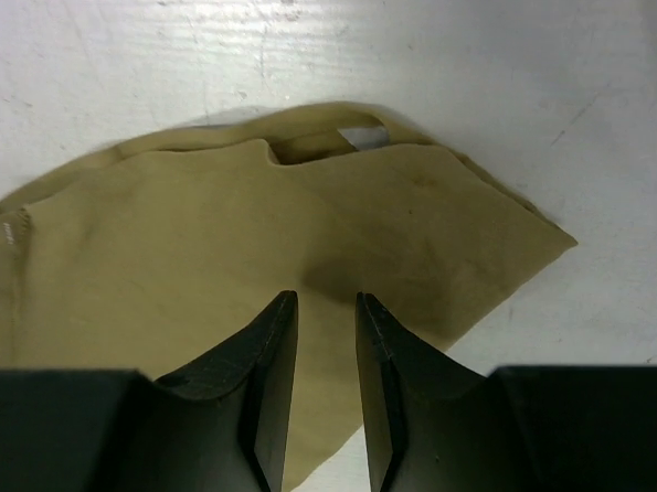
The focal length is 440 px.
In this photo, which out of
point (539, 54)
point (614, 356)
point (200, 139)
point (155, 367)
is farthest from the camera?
point (155, 367)

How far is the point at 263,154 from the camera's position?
0.460 ft

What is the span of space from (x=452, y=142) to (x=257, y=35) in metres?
0.068

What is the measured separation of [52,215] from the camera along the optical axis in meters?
0.159

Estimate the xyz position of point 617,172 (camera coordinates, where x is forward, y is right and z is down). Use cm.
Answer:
(13.5, 9.1, -2.3)

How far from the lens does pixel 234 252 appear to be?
0.525 ft

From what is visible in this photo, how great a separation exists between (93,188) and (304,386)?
11.4 cm

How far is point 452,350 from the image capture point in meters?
0.173

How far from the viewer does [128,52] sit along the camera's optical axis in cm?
13.4

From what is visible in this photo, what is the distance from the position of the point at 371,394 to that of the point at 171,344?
4.61 inches

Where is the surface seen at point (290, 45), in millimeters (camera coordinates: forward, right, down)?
(129, -11, -60)

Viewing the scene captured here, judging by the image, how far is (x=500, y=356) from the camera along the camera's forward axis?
17.2 cm

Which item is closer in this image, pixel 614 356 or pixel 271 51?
pixel 271 51

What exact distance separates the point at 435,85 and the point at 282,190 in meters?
0.058

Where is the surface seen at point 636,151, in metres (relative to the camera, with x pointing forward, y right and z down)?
(0.131, 0.094, -0.029)

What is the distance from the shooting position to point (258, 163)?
142 mm

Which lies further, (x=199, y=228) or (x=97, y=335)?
(x=97, y=335)

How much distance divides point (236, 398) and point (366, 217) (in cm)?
9.5

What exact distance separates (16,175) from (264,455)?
147mm

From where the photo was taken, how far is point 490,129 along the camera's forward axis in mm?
133

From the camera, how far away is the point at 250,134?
14.1 cm

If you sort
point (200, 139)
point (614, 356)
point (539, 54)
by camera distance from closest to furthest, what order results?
point (539, 54)
point (200, 139)
point (614, 356)

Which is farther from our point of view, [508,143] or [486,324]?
[486,324]
